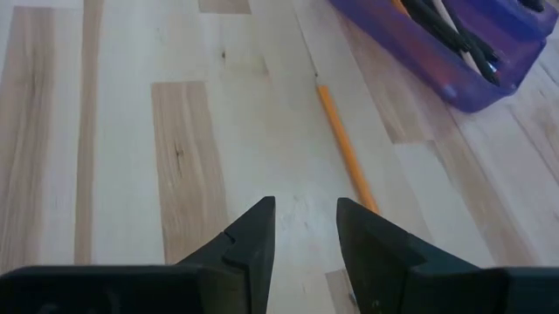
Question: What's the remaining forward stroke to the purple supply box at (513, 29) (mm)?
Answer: Something like 242 mm.

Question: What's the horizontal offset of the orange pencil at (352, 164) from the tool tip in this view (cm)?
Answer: 4.3 cm right, approximately.

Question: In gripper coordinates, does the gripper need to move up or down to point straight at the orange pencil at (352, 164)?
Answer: It's down in the gripper's frame.

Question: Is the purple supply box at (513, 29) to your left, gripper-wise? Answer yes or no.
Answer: No.

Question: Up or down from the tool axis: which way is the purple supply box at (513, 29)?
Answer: Move up.

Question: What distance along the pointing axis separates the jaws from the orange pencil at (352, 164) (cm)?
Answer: Around 10.1 cm to go.

